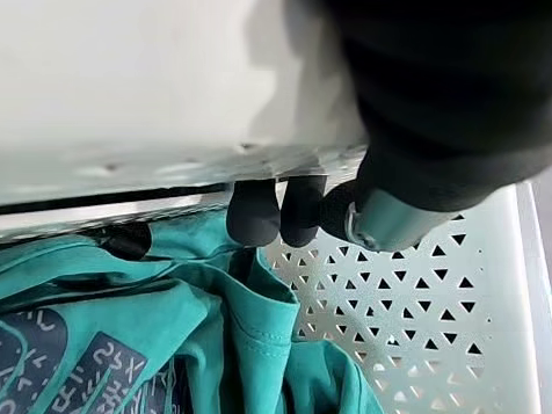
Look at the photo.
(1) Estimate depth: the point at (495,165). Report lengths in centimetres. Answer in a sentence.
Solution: Measured from the camera, the point at (495,165) is 6.9 centimetres away.
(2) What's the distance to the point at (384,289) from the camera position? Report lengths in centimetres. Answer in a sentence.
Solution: The depth of the point at (384,289) is 21.0 centimetres.
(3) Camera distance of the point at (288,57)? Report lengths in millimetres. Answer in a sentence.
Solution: The z-distance from the camera to the point at (288,57) is 59 millimetres.
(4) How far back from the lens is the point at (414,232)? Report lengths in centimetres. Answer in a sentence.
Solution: The point at (414,232) has a depth from the camera of 9.3 centimetres.
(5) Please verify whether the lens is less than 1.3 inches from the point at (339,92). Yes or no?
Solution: no
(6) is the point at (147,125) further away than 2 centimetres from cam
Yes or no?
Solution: yes
